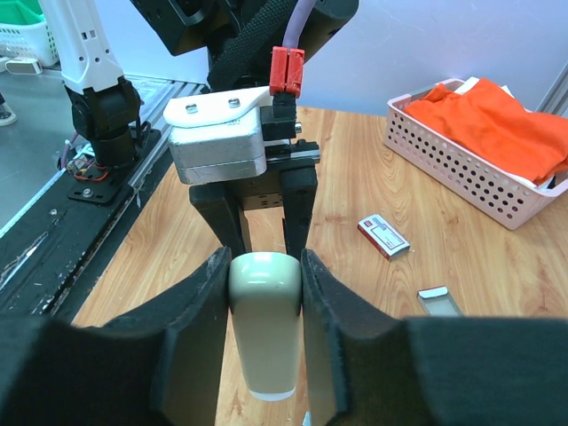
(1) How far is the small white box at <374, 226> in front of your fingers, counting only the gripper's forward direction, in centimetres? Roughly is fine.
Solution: about 22 cm
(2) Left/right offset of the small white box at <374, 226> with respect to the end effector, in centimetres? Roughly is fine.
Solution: 14 cm right
